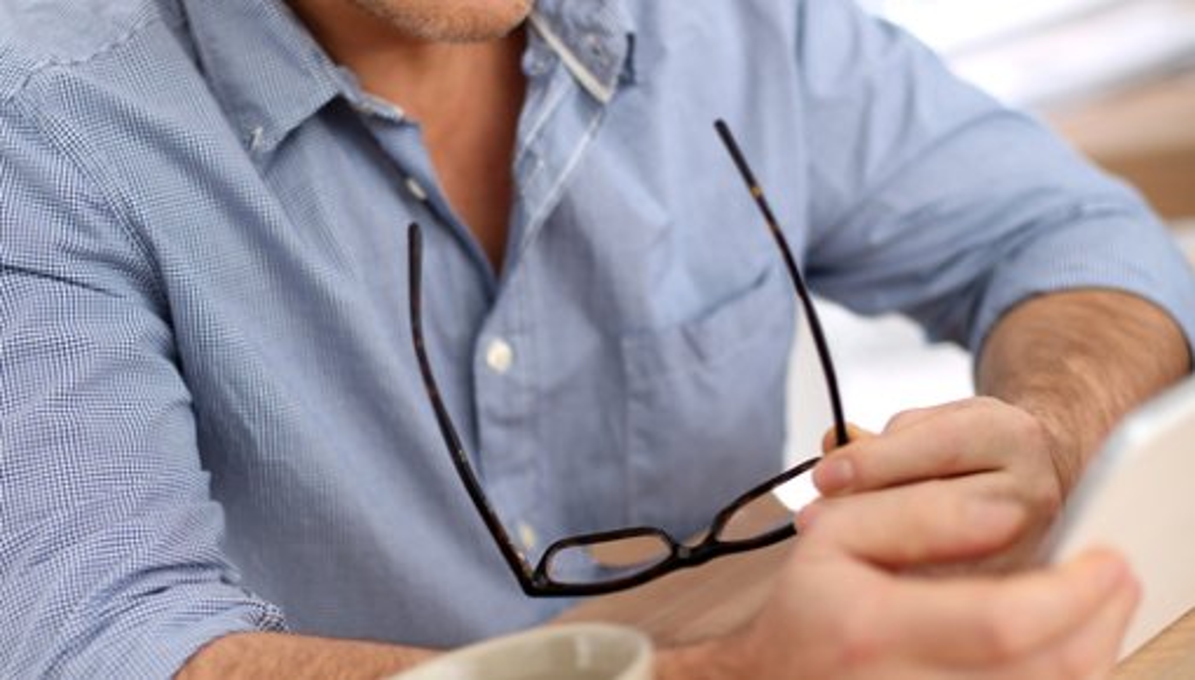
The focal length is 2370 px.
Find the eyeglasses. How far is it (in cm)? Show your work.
Location: (633, 542)
Edges: (511, 566), (821, 341)
Size in the image = √((821 - 511)² + (566 - 341)²) = 383 px
Physical size ≈ 14.8 cm
Depth = focal length · physical size / size in the image = 2370 · 14.8 / 383 = 91.6 cm
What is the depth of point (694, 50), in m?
1.056
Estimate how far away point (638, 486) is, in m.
1.055
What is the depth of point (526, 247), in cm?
99.5
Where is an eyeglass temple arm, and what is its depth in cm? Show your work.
Location: (446, 420)
Edges: (408, 228), (526, 589)
Size in the image = √((526 - 408)² + (589 - 228)²) = 380 px
Physical size ≈ 13.8 cm
Depth = focal length · physical size / size in the image = 2370 · 13.8 / 380 = 86.1 cm
